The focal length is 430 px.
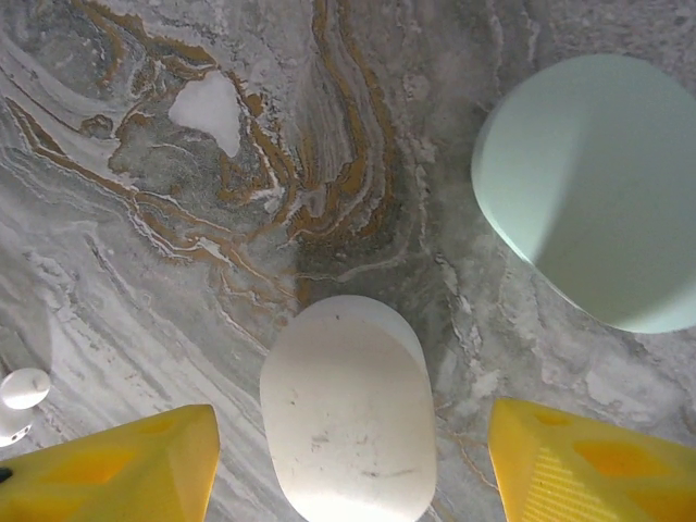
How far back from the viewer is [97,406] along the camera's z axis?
0.138 metres

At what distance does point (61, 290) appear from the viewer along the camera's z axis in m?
0.130

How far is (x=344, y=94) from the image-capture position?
10.6 cm

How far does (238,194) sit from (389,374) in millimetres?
67

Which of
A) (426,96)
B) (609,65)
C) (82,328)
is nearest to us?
(609,65)

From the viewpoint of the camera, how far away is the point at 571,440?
7.1 centimetres

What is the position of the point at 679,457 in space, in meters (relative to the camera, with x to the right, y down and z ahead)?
(0.051, 0.030, 0.065)

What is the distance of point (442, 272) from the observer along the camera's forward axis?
0.112 m

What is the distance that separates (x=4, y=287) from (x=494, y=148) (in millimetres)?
149

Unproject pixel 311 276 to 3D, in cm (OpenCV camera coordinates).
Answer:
(-1.0, 0.4, 11.8)

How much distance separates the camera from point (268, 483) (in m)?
0.135

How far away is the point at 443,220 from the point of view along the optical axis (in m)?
0.110

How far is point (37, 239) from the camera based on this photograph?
128 mm

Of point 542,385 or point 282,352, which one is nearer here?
point 282,352

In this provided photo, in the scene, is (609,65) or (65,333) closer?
(609,65)

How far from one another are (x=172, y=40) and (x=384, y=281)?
0.275 ft

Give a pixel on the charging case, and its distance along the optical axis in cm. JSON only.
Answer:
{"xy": [348, 408], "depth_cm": 7.7}
